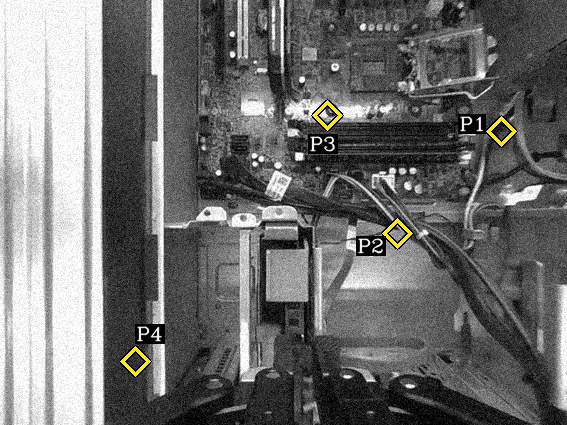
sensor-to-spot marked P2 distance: 13.0 inches
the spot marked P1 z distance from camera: 12.4 inches
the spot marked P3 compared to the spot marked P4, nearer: The spot marked P4
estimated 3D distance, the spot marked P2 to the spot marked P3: 5.0 inches
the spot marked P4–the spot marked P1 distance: 13.4 inches
